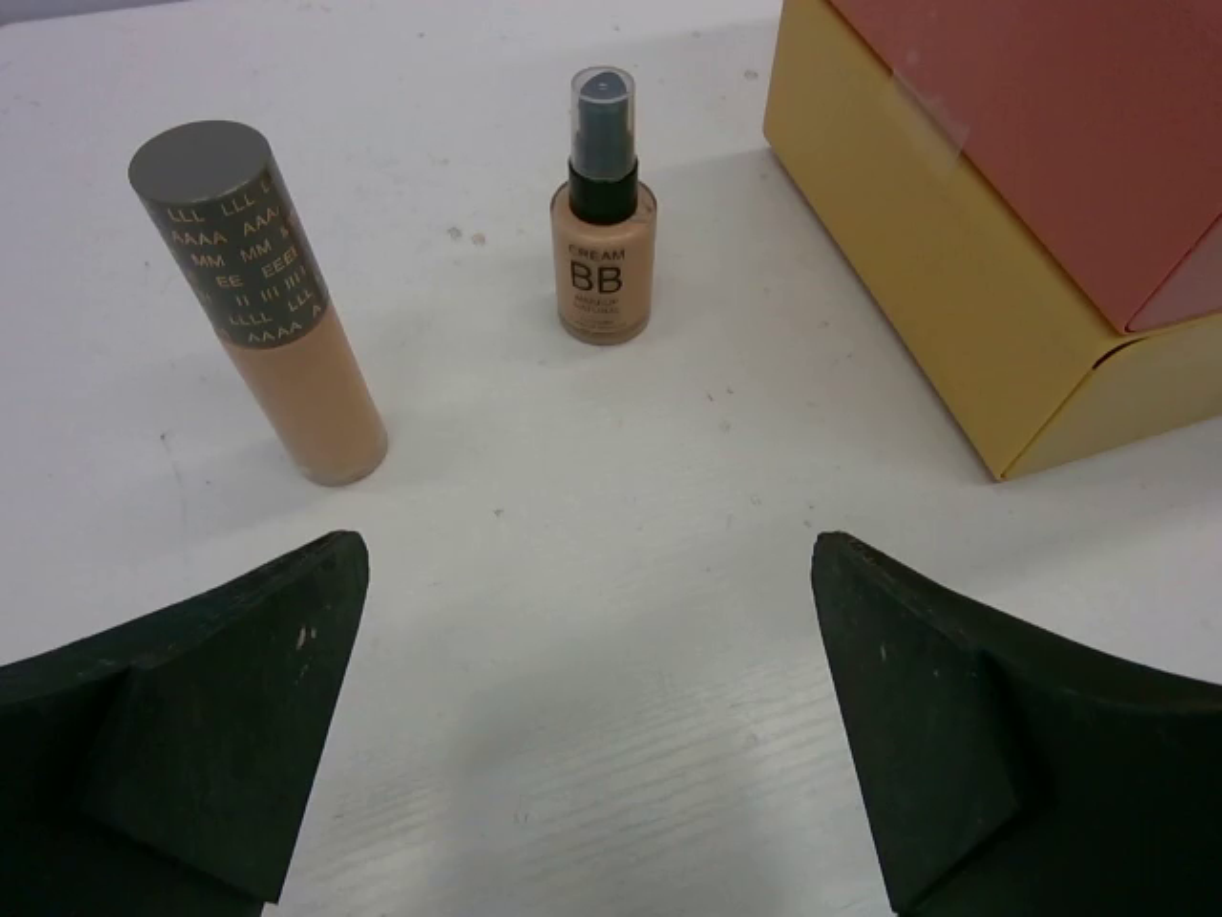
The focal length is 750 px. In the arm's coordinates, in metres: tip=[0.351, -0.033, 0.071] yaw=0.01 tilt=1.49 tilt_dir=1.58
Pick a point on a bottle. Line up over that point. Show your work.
Bottle: at (604, 214)
Going straight down, the gripper lands at: (596, 680)
Error right in the picture ≈ 0.002 m
Error up in the picture ≈ 0.130 m
Picture right, in the arm's axes = (cos(yaw), sin(yaw)) = (cos(0.01), sin(0.01)) = (1.000, 0.010)
Picture up, in the arm's axes = (-sin(yaw), cos(yaw)) = (-0.010, 1.000)
Move = error right × picture right + error up × picture up = 0.002 × (1.000, 0.010) + 0.130 × (-0.010, 1.000) = (0.001, 0.130) m
Target = tip + move = (0.351, -0.033) + (0.001, 0.130) = (0.352, 0.097) m
Distance to move = √(0.001² + 0.130²) = 0.130 m
Lined up to begin with (within 0.02 m)? 0.130 ≥ 0.02, so no
